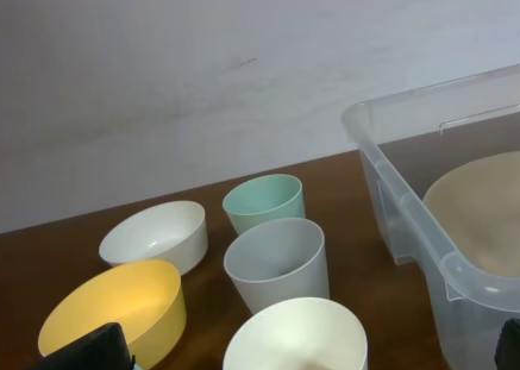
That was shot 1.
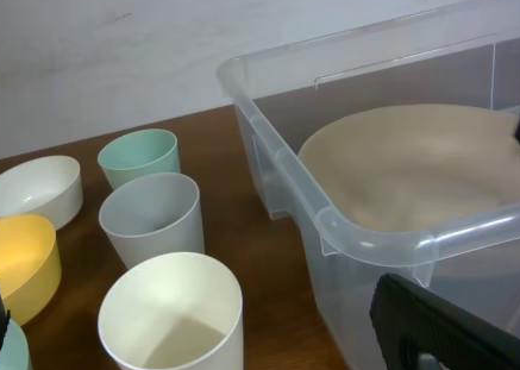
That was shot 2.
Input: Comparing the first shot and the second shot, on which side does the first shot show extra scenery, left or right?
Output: Left
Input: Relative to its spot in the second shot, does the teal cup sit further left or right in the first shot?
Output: Right
